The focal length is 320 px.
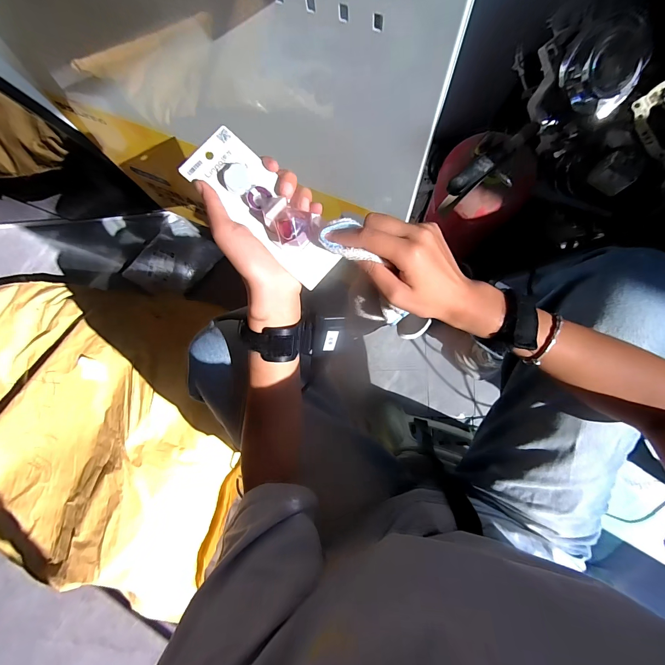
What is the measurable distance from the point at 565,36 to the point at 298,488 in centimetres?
64.3

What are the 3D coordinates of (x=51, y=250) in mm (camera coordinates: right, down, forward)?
(-855, -250, 988)

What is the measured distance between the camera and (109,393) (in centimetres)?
81.3

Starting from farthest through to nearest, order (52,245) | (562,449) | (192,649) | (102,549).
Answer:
(52,245) → (102,549) → (562,449) → (192,649)

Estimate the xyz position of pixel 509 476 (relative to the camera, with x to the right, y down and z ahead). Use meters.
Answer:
(0.228, 0.186, 0.418)

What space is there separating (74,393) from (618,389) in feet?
3.478

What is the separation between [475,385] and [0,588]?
5.283 feet

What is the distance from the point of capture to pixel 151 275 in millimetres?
888

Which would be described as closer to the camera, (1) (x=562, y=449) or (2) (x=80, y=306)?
(1) (x=562, y=449)

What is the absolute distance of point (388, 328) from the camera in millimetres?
824

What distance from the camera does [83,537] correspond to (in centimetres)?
76.2

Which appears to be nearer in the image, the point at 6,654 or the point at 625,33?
the point at 625,33

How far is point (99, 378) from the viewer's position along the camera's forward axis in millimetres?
812

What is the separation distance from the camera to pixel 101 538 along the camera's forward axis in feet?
2.427

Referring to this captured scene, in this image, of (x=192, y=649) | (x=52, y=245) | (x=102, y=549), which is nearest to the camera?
(x=192, y=649)

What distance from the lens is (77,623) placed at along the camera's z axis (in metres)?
1.006

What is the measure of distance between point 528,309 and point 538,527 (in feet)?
1.030

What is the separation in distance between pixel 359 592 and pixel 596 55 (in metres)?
0.636

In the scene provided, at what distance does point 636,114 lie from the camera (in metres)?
0.420

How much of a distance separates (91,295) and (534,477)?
1.067m

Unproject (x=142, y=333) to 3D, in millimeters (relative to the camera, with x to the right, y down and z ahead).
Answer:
(-441, 3, 753)

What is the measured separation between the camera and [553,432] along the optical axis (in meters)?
0.369

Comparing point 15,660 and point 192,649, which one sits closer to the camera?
point 192,649
